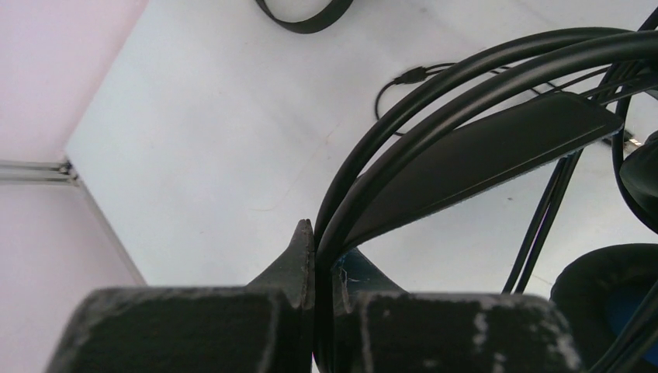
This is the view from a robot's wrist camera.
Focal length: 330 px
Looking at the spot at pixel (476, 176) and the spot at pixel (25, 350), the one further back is the spot at pixel (25, 350).
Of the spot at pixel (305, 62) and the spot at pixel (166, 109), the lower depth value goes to the spot at pixel (305, 62).
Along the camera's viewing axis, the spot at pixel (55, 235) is 562 millimeters out.
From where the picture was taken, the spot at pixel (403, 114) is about 97 millimeters away.
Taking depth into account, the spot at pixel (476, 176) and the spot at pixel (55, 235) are 700 millimeters apart.
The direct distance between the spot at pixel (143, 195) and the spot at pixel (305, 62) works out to 335 millimeters.
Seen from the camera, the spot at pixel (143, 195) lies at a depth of 528 millimeters.
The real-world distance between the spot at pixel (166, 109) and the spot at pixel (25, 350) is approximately 366 millimeters.
